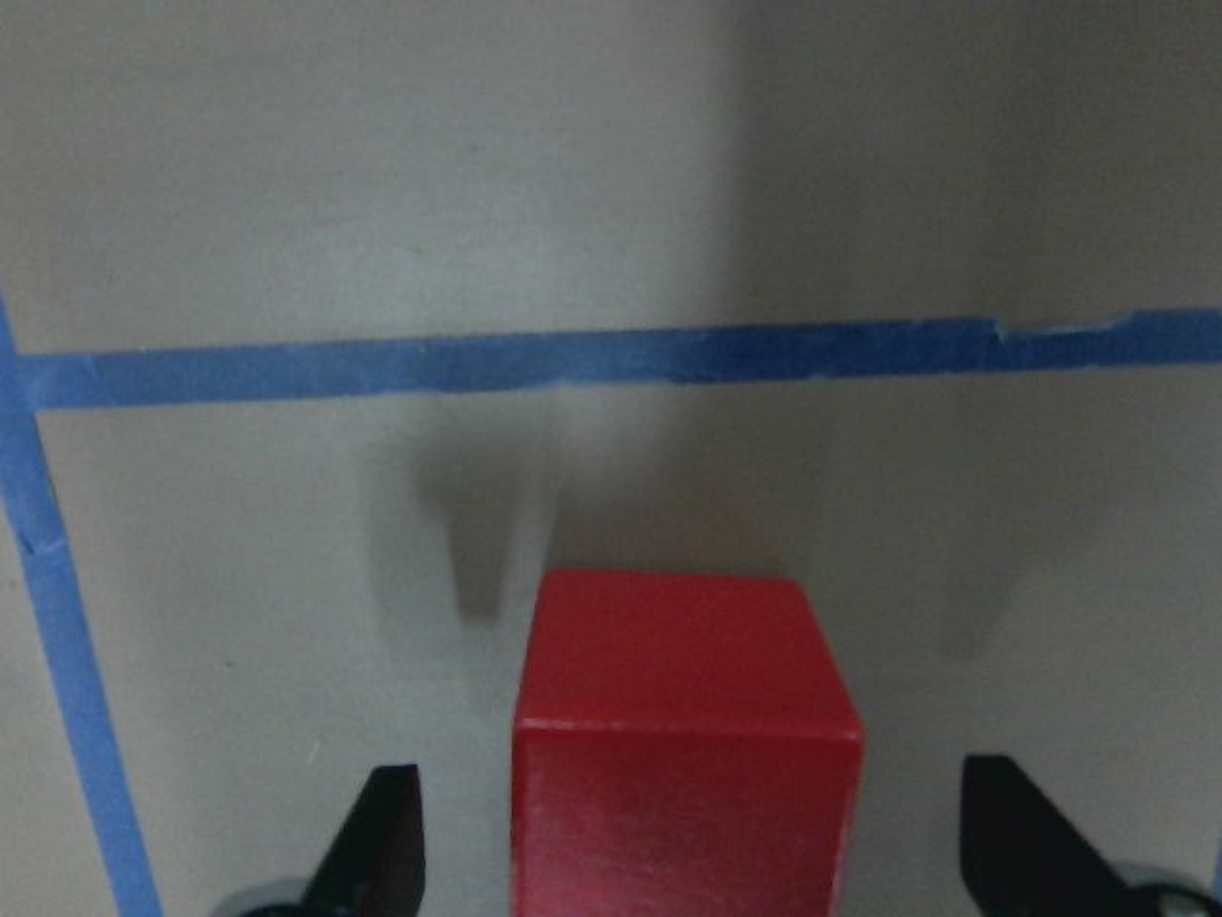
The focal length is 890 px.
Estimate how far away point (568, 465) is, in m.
0.17
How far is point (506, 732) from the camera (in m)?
0.19
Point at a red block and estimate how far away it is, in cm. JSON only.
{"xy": [690, 730], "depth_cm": 12.9}
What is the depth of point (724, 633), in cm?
15.5
